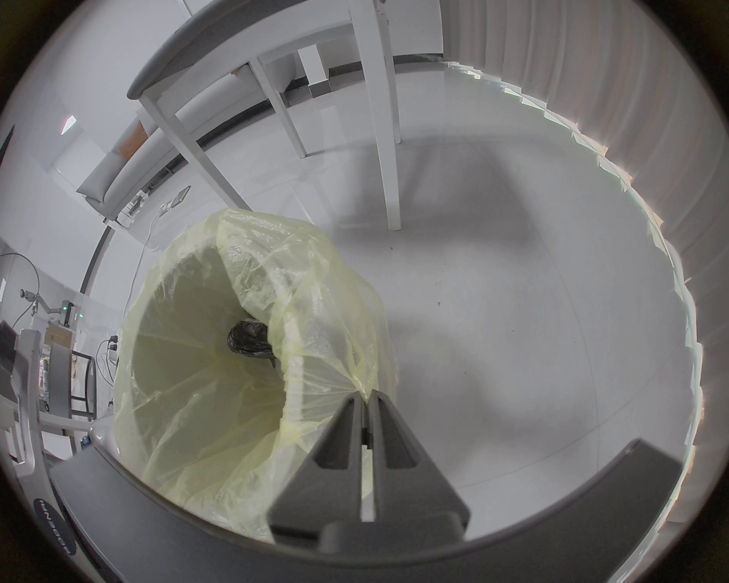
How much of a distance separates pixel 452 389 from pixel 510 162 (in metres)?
0.628

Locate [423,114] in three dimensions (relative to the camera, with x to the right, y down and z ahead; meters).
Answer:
(0.242, -0.718, 0.606)

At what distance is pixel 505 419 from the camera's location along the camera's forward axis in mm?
233

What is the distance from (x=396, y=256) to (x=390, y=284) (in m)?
0.062

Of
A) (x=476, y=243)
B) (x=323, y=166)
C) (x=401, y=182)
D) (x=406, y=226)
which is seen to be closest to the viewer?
(x=476, y=243)

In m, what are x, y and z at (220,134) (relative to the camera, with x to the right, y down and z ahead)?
(-1.224, -1.349, 1.160)

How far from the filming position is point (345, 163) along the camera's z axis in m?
0.534

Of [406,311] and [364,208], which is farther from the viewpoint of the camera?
[364,208]

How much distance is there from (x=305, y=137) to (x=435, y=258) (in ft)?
2.528

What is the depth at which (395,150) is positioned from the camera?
0.783 ft

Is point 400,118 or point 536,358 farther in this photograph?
point 400,118

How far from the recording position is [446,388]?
27.4 centimetres

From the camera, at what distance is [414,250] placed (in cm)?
37.5

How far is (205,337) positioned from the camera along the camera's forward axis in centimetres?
18.9

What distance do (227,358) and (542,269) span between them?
21.71 inches

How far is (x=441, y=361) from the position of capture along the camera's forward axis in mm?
292

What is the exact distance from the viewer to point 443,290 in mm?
334

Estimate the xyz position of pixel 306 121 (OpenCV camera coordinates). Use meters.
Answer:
(-0.285, -0.855, 0.772)

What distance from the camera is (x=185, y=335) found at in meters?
0.166

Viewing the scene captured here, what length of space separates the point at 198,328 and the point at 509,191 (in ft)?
2.158

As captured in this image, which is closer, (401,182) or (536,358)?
(536,358)

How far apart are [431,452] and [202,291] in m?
0.369

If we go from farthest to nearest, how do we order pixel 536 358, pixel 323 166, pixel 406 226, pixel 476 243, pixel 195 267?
pixel 323 166 > pixel 406 226 > pixel 476 243 > pixel 536 358 > pixel 195 267
